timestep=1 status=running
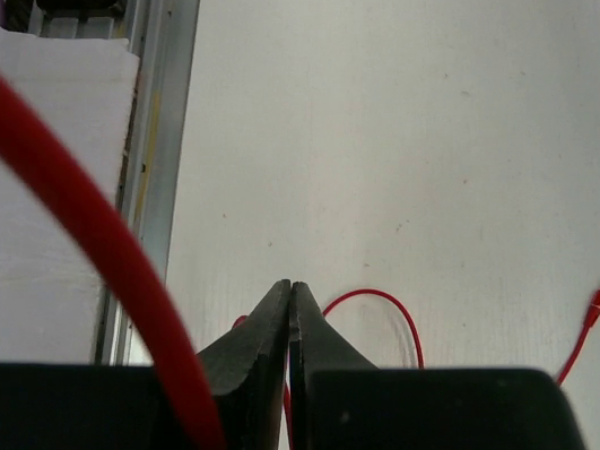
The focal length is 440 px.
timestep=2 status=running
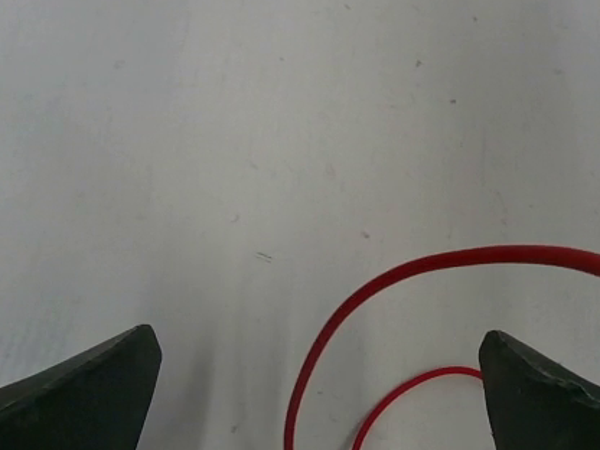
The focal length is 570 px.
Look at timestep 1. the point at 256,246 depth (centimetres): 30
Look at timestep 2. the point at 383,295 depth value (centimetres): 23
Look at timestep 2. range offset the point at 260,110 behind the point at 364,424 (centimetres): 4
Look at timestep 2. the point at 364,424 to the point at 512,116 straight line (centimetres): 17
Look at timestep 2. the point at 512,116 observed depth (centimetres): 28
